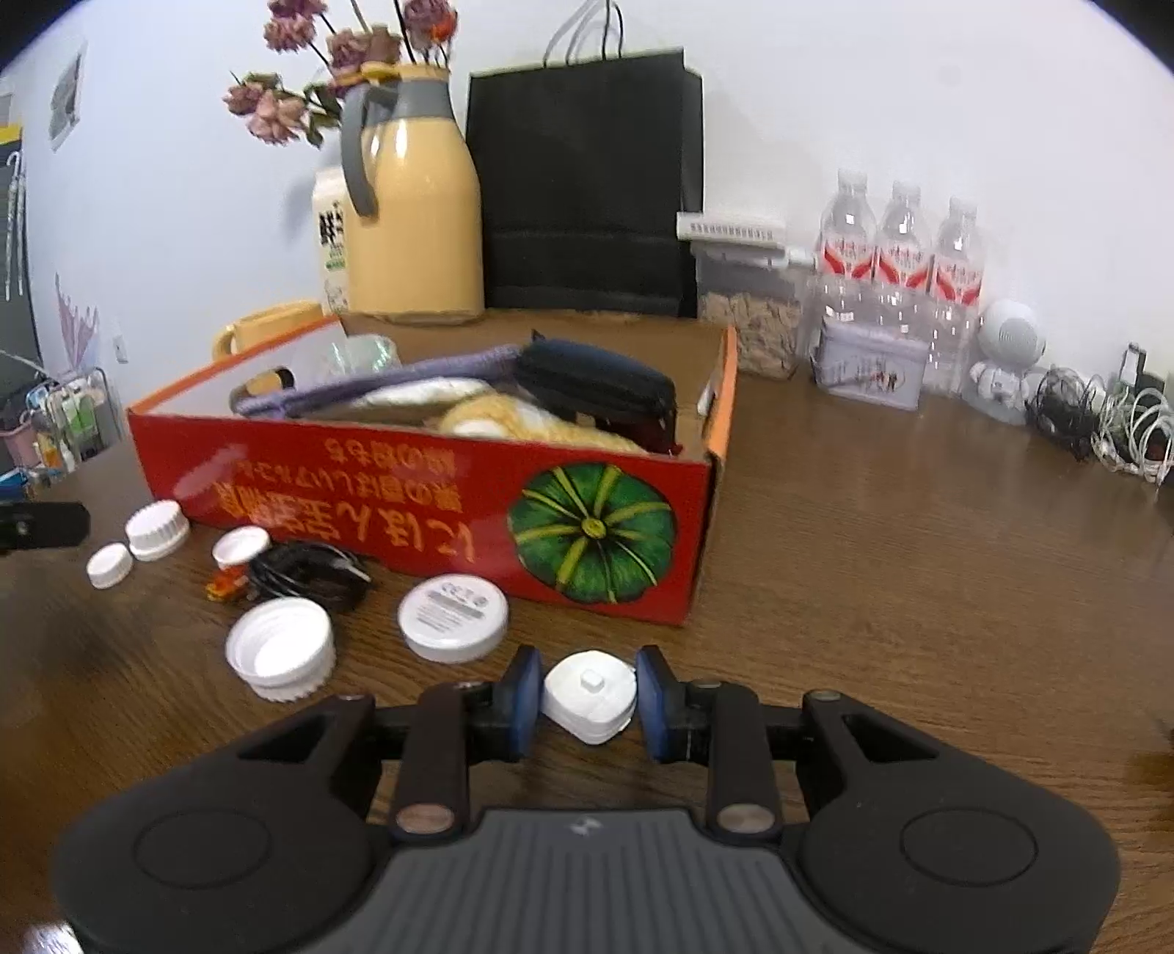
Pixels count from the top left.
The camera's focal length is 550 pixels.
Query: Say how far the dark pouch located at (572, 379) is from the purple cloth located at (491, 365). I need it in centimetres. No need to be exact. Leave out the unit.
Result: 4
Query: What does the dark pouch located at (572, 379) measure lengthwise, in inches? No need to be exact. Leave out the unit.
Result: 3
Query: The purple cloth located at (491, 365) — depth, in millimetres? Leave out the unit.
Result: 236
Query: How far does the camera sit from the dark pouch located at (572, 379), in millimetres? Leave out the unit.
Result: 219
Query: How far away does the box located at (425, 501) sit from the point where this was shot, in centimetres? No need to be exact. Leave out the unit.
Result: 20
